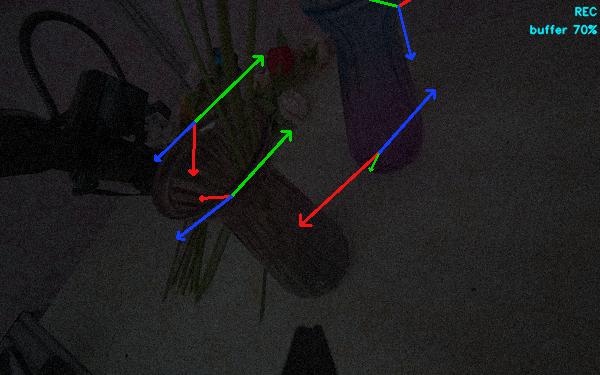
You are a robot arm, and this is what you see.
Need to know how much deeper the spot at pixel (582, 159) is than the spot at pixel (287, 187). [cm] Approximately 4.5 cm.
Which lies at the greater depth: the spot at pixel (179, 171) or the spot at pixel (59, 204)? My answer is the spot at pixel (59, 204).
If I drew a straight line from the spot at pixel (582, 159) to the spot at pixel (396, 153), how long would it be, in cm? Straight line: 19.3 cm.
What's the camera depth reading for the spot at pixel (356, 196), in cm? The camera is 35.6 cm from the spot at pixel (356, 196).
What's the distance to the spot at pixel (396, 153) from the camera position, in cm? The spot at pixel (396, 153) sits about 31.6 cm away.
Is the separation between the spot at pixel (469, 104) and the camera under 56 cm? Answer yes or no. Yes.
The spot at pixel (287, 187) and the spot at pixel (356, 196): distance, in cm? The distance is about 17.0 cm.
